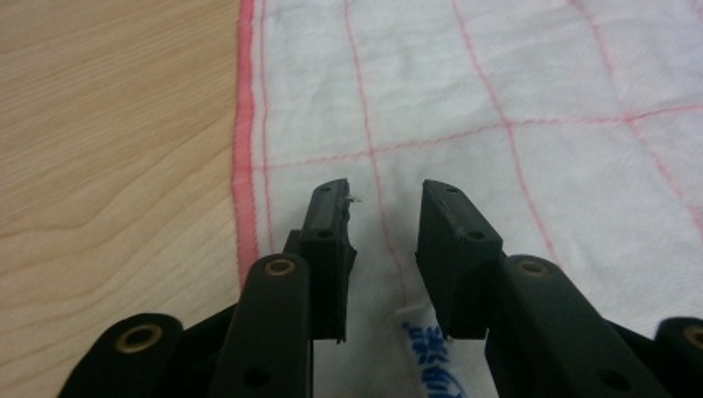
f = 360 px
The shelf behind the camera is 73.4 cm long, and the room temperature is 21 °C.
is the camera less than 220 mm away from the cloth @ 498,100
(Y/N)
Y.

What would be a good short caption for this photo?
Robot gripper poised over a checked cloth

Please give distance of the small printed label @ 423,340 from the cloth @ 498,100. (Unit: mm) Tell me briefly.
Looks like 91 mm.

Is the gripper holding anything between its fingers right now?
No, it looks open and empty

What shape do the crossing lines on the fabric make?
Squares or rectangles, in a grid

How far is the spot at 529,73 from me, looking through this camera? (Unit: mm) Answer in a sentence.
The camera is 139 mm from the spot at 529,73.

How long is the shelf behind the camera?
The shelf behind the camera is 73.4 cm long.

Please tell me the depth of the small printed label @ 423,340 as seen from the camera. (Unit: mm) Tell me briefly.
Approximately 102 mm.

